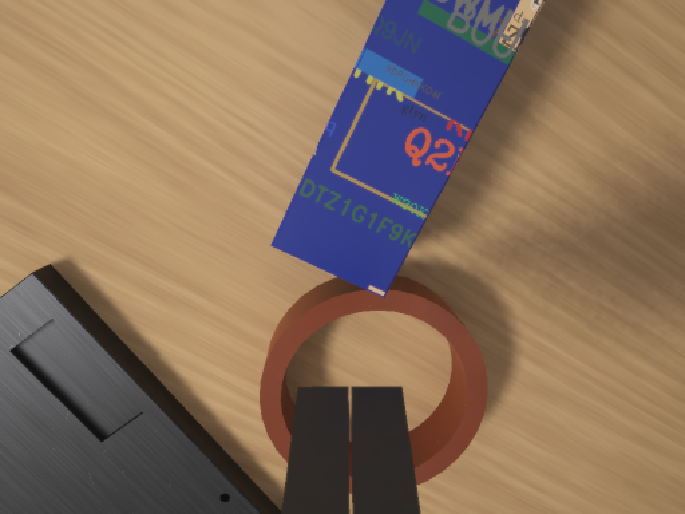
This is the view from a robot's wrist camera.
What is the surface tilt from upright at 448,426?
1 degree.

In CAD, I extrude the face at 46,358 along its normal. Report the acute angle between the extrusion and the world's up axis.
0 degrees.

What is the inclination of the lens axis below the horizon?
75 degrees.

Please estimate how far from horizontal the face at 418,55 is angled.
0 degrees.

